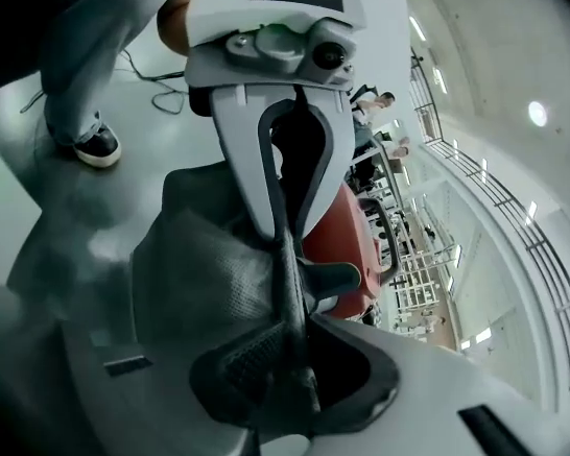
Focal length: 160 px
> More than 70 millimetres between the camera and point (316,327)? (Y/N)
Y.
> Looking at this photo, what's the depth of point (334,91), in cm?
8.9 centimetres.
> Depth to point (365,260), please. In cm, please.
16.2 centimetres.
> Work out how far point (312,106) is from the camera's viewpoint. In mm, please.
87 millimetres.
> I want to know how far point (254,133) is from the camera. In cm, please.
8.2 centimetres.
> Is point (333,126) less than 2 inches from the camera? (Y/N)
N.
